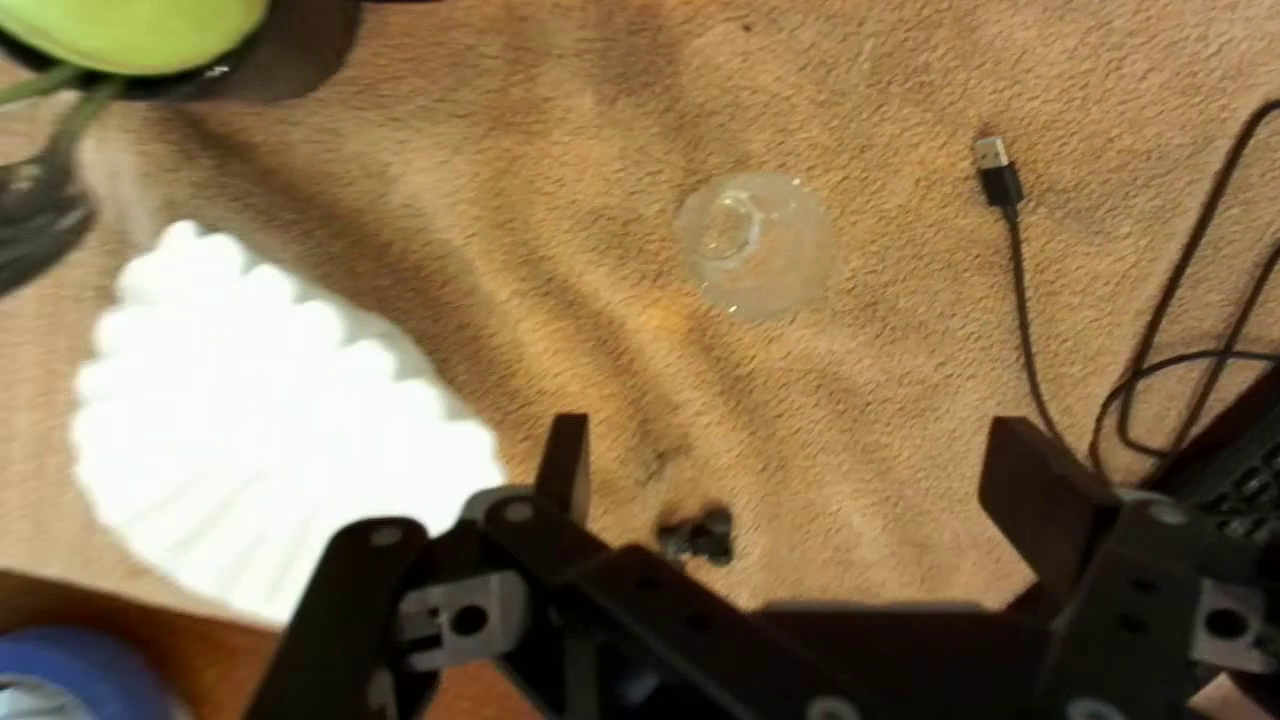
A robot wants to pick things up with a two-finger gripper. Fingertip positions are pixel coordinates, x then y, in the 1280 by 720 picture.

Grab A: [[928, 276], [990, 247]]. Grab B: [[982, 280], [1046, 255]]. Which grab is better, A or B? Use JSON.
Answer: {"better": "B", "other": "misses"}

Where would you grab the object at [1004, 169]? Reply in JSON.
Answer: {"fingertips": [[988, 286], [1042, 264]]}

